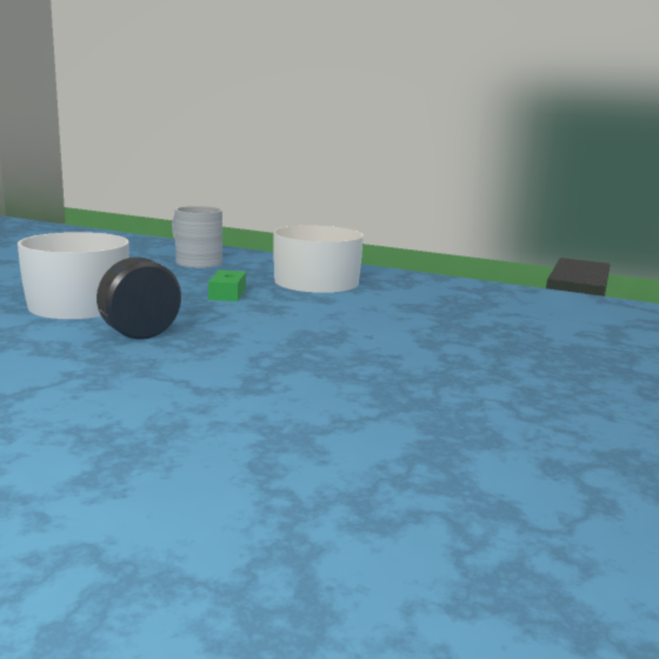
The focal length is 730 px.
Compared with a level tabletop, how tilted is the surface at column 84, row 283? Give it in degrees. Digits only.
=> 87
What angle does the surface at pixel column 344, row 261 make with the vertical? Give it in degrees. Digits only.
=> 2
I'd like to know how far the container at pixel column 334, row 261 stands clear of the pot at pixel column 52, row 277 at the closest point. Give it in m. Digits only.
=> 0.212
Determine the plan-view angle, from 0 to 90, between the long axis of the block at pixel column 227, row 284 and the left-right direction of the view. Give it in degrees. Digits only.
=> 87
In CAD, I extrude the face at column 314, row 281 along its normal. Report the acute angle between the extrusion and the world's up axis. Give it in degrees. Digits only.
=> 87
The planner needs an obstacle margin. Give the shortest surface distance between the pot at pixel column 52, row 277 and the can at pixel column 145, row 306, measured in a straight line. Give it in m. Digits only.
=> 0.066
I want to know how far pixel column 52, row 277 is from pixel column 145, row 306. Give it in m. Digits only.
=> 0.132
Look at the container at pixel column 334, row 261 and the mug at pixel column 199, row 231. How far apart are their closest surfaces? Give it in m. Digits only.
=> 0.109
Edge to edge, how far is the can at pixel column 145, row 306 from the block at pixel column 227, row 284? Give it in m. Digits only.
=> 0.122
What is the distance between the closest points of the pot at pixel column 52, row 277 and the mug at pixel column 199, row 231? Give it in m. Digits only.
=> 0.187
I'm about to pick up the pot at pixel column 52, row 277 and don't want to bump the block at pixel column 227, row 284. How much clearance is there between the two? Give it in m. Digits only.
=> 0.099
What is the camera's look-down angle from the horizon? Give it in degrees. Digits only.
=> 18
